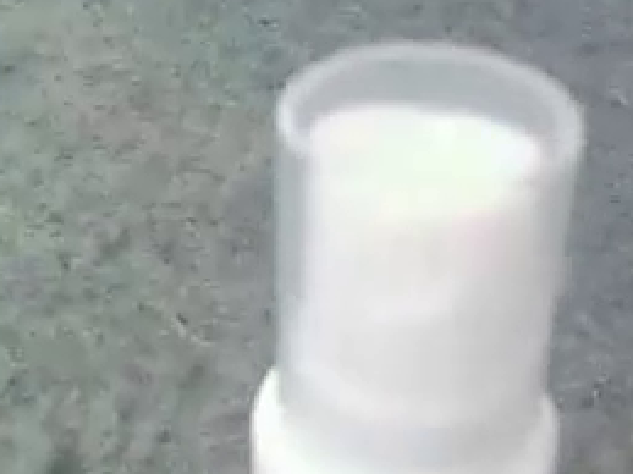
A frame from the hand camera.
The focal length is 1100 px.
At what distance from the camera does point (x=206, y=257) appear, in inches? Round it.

Roughly 17 in from the viewpoint.

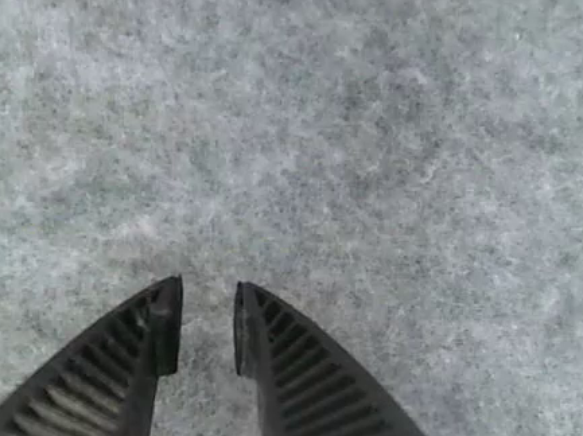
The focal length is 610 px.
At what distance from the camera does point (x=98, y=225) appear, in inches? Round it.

Roughly 5 in from the viewpoint.

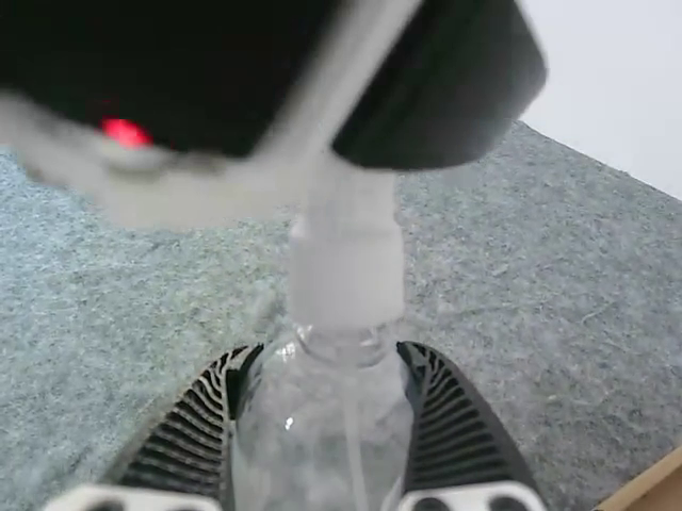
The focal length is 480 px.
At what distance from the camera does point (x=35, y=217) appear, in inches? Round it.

Roughly 13 in from the viewpoint.

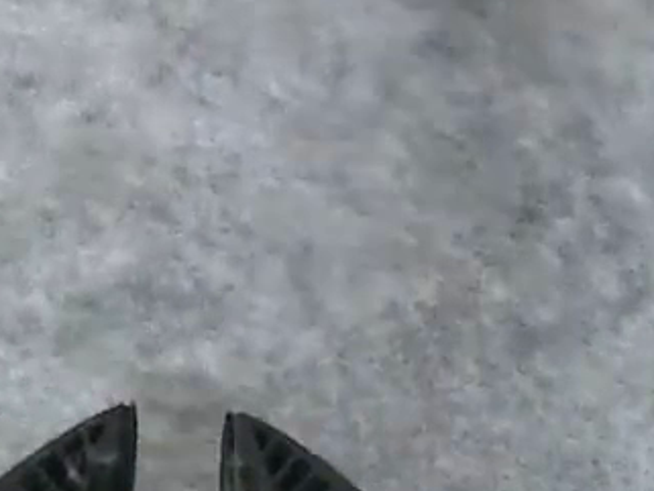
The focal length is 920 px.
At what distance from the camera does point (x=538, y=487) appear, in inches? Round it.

Roughly 6 in from the viewpoint.

